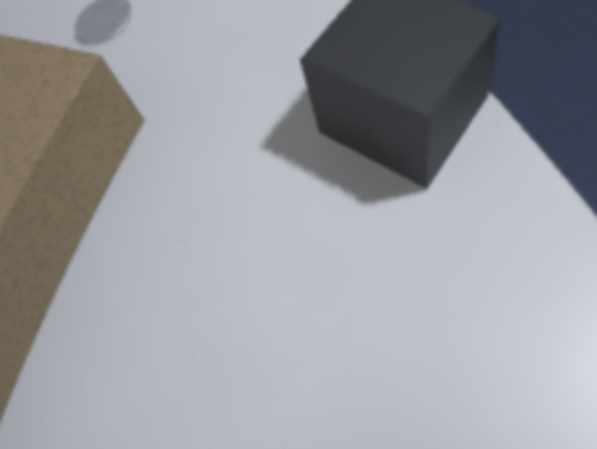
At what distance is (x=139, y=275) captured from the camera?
0.19 metres

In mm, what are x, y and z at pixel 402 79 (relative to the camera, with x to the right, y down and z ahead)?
(26, -37, 155)

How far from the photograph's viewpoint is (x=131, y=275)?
19.1 centimetres

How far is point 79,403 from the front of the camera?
178mm

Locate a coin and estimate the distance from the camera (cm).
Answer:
(102,19), 23.6 cm

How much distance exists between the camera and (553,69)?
110.8 cm

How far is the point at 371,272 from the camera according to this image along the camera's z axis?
17.8 centimetres

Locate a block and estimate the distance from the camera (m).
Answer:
(400, 74), 0.156 m

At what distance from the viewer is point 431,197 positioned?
0.18 meters

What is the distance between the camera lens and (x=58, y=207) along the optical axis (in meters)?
0.18

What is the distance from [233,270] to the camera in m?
0.19

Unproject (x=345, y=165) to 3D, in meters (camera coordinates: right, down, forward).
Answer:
(0.014, -0.018, 0.193)
